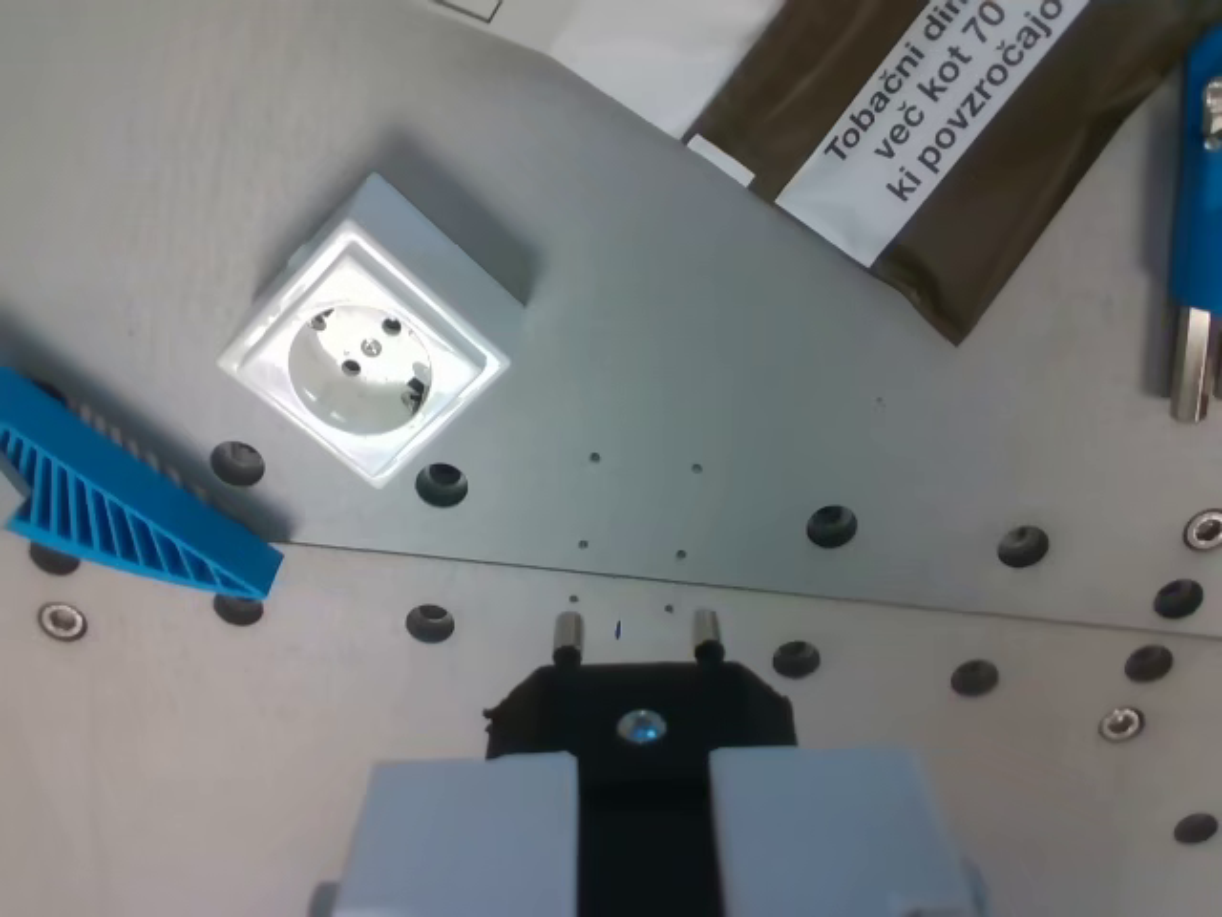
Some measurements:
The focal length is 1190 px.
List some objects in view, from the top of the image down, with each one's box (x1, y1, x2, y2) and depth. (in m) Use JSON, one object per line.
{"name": "brown tobacco pouch", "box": [685, 0, 1222, 344], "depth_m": 0.336}
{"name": "white power socket", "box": [220, 174, 523, 487], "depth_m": 0.344}
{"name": "blue tool", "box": [0, 367, 283, 600], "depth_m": 0.369}

